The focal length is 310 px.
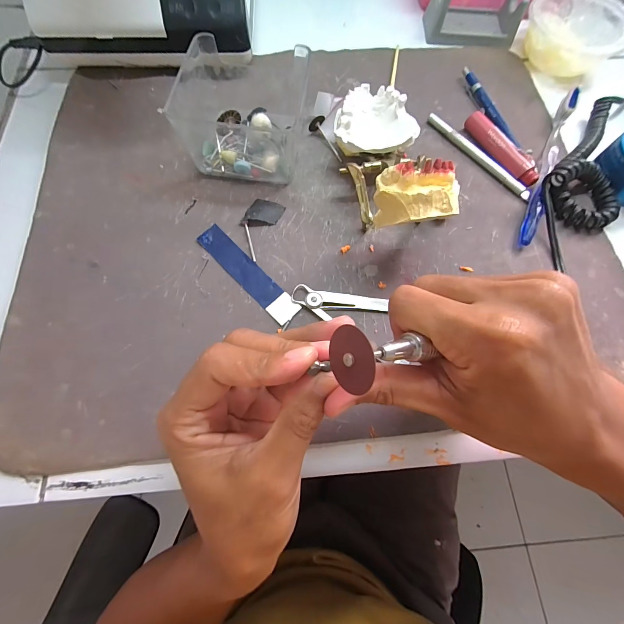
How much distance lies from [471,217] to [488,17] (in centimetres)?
29.2

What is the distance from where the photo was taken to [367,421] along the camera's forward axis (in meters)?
0.21

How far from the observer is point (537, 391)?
0.12 metres

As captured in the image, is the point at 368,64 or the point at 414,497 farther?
the point at 414,497

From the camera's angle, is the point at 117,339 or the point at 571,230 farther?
the point at 571,230

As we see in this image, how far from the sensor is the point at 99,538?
338 millimetres

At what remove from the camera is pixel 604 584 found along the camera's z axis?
71.8cm

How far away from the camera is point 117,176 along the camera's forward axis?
0.27 meters

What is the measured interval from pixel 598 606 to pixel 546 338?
106.0cm

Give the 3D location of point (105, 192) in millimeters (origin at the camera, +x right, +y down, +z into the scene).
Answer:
(-178, -104, 267)

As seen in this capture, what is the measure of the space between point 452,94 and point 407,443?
1.128ft

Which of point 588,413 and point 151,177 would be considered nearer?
point 588,413

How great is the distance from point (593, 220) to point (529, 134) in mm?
112

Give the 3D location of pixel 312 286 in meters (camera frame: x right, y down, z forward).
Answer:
(0.000, -0.021, 0.245)

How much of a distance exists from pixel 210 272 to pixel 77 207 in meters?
0.13

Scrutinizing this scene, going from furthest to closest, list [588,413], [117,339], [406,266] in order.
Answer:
1. [406,266]
2. [117,339]
3. [588,413]

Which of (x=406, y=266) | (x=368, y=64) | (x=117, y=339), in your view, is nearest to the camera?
(x=117, y=339)

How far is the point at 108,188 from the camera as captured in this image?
0.27 m

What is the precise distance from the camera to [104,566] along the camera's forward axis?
32.7 cm

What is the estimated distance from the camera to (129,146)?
11.22 inches

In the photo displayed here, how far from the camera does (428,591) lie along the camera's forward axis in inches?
15.57

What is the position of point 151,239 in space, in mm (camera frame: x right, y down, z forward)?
(-131, -60, 254)

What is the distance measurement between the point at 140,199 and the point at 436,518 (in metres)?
0.51
